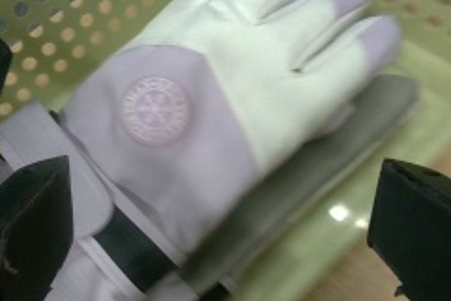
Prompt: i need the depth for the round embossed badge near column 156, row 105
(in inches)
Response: 6.7in.

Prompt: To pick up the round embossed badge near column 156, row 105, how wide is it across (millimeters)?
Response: 28mm.

